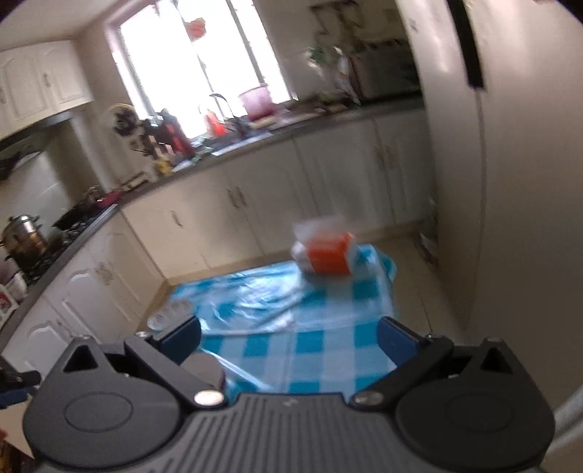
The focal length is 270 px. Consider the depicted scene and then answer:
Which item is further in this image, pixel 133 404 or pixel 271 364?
pixel 271 364

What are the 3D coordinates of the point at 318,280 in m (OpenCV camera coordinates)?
(0.054, 0.054, 0.577)

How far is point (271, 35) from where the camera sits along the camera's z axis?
1.214 metres

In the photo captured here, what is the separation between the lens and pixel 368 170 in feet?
4.019

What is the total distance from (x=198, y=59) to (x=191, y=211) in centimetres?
106.0

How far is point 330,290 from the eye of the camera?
1.773ft

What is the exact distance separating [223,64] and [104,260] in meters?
1.422

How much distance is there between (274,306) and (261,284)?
9.4 centimetres

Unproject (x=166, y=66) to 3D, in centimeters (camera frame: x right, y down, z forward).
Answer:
(-86.8, -129.3, 138.8)

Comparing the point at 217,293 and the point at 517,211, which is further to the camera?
the point at 217,293

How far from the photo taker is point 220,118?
157.1 cm

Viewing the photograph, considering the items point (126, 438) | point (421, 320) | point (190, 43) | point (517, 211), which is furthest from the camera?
point (190, 43)

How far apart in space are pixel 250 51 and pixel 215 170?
2.941 feet

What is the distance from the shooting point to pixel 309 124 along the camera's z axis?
1114mm

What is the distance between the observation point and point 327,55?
4.072 ft

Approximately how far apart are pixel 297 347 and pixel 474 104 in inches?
23.94

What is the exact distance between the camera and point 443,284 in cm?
103.6

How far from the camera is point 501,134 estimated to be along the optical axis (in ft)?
1.168

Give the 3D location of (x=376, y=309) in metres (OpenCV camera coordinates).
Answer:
(0.149, 0.097, 0.463)

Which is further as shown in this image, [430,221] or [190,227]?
[190,227]

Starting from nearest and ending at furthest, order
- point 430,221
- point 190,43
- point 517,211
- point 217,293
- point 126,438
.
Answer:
point 126,438 < point 517,211 < point 217,293 < point 430,221 < point 190,43

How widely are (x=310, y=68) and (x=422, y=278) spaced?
4.265 feet

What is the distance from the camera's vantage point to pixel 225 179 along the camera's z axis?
128.8 centimetres
